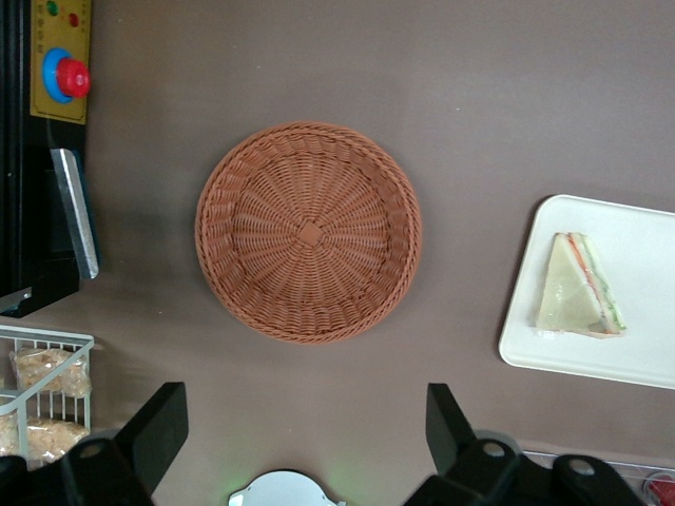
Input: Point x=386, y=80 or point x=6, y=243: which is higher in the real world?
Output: point x=6, y=243
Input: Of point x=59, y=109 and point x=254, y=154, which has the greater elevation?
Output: point x=59, y=109
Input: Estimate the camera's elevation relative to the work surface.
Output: approx. 57.4 cm
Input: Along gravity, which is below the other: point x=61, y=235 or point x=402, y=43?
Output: point x=402, y=43
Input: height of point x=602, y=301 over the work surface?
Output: approx. 7.4 cm
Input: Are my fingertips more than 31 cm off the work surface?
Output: yes
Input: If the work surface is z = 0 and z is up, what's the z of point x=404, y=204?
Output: approx. 5.8 cm
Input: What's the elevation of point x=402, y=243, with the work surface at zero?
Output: approx. 4.3 cm
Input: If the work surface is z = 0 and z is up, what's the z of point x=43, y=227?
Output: approx. 10.3 cm
